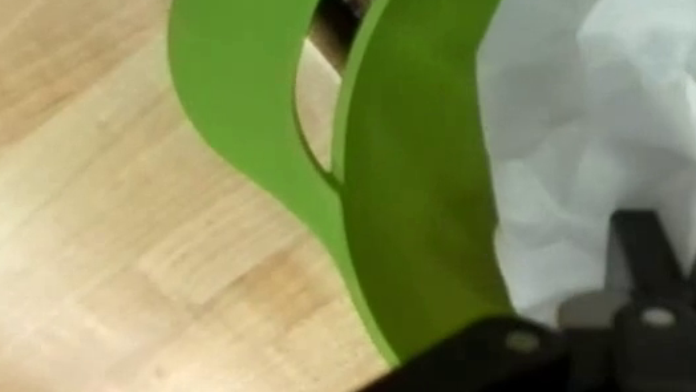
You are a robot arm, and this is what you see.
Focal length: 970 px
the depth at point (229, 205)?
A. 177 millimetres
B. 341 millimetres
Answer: B. 341 millimetres
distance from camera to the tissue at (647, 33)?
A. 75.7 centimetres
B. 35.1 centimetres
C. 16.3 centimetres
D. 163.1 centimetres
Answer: C. 16.3 centimetres
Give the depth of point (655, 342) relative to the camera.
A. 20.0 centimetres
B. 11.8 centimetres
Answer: B. 11.8 centimetres
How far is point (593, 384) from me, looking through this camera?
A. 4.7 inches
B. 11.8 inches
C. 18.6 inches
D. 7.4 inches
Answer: A. 4.7 inches
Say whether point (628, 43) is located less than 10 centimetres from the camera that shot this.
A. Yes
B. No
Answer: B. No
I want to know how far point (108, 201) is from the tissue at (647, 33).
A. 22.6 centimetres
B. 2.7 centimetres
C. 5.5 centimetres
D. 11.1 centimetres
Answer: A. 22.6 centimetres
